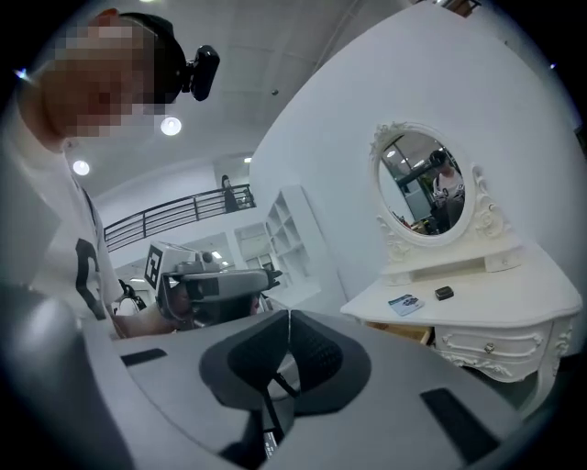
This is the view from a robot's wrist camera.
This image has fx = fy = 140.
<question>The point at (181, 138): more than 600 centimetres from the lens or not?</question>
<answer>No.</answer>
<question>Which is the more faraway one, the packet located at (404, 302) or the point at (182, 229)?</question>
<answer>The point at (182, 229).</answer>
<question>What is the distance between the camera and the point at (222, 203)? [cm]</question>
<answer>341.5 centimetres.</answer>
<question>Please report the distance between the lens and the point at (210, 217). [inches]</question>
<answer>121.1 inches.</answer>
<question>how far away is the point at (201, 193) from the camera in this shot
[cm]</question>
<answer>328.1 centimetres.</answer>
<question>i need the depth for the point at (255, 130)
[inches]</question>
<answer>137.9 inches.</answer>
